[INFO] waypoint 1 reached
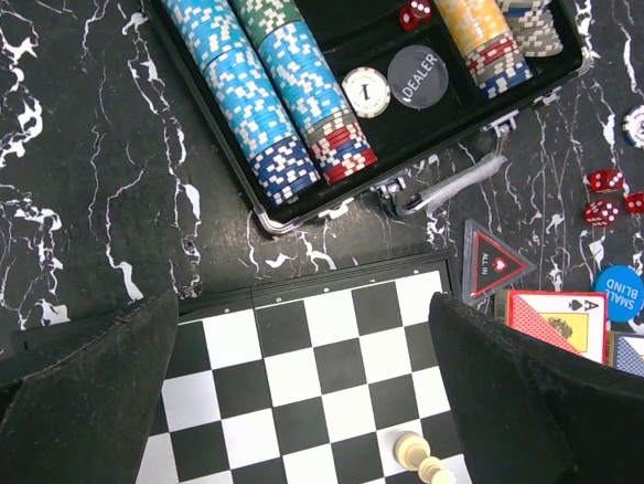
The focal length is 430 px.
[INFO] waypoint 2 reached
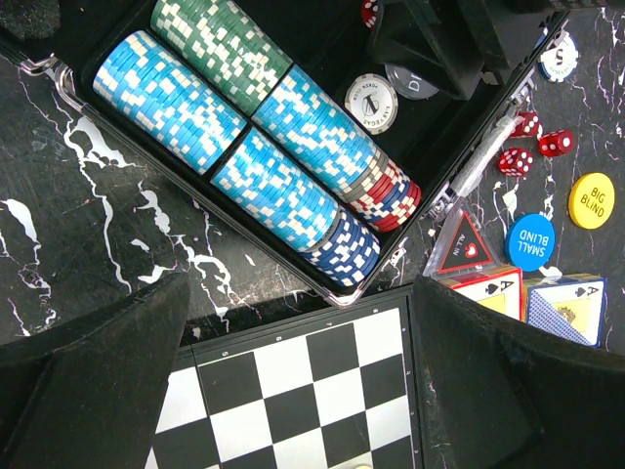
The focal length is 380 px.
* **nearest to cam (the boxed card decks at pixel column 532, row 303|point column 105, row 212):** point column 105, row 212
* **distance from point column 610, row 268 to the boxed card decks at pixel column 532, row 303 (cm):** 12
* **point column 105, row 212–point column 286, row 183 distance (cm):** 11
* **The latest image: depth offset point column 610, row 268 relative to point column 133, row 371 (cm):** 26
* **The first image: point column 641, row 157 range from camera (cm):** 40
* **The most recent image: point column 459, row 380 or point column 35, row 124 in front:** point column 459, row 380
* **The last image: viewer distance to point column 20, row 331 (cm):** 22
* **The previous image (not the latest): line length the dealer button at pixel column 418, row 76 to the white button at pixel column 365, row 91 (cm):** 5
